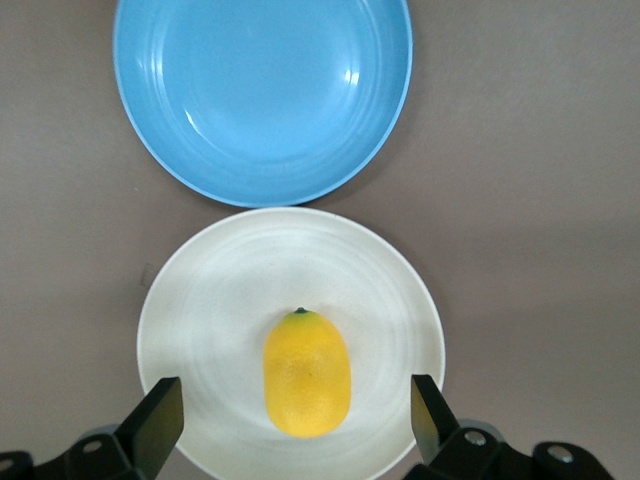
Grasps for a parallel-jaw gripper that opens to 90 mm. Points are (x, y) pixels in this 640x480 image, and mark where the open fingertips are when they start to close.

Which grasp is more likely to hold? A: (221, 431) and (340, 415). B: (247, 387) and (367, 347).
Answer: B

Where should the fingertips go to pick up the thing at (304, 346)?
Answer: [[252, 371], [364, 362]]

